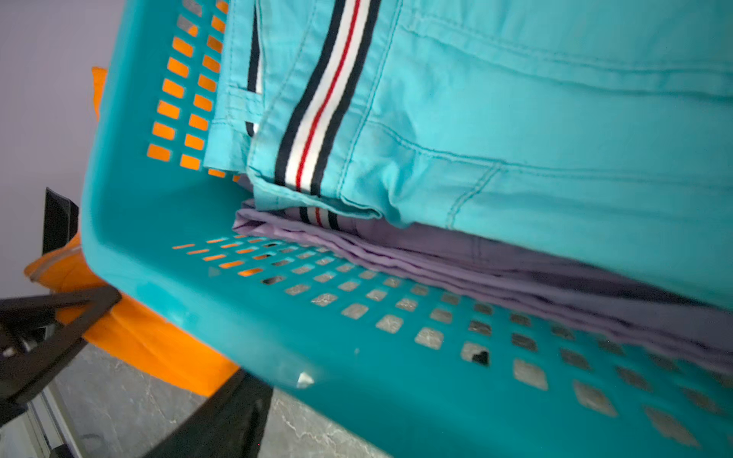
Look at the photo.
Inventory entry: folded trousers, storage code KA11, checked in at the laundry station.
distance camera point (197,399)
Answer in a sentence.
I'd say 21.6 centimeters.
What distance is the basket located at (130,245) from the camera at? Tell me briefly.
Around 10.9 centimeters.
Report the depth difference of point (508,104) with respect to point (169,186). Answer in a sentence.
Depth difference is -4.0 centimeters.
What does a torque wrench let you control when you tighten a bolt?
It lets you control how much turning force is applied to the bolt.
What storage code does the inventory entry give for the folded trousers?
The storage code is KA11.
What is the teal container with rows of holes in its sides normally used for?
It is normally used for holding or carrying laundry.
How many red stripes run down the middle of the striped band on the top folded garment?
One red stripe runs down the middle of the band.
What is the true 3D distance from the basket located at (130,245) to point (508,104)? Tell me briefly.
Close to 16.1 centimeters.
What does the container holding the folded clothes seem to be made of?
It seems to be made of plastic.
